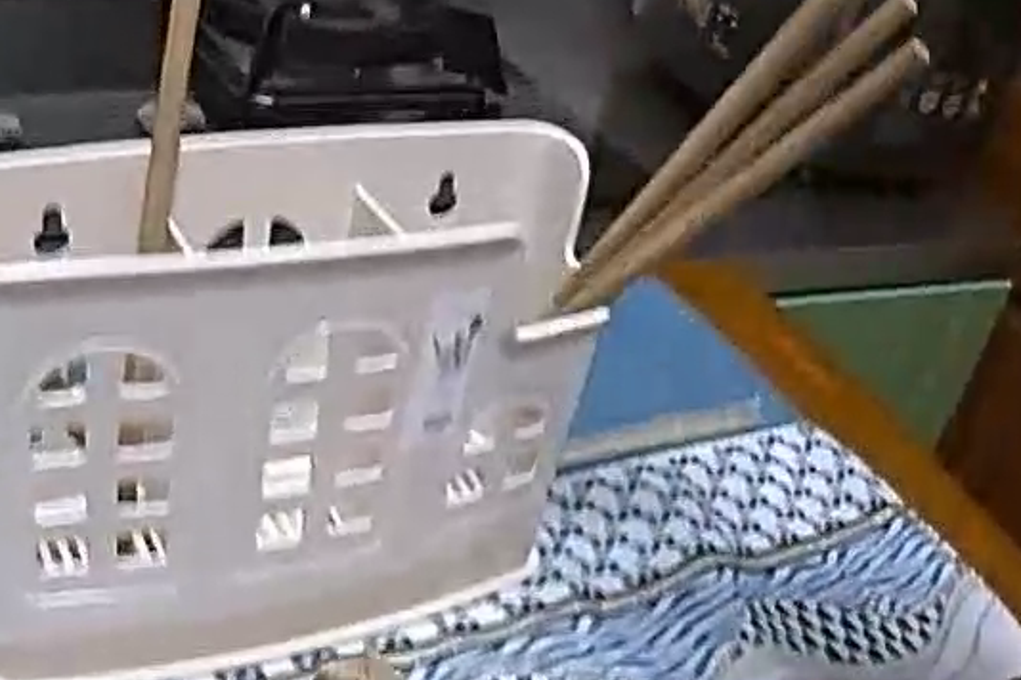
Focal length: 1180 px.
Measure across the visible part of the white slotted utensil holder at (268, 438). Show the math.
Physical size ≈ 15.6 cm
Edge pixels: (255, 131), (298, 647)
Size in the image = sqrt((298 - 255)^2 + (647 - 131)^2) = 518 px
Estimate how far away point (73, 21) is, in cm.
87.1
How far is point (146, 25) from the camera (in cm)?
88.3
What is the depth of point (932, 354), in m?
0.879
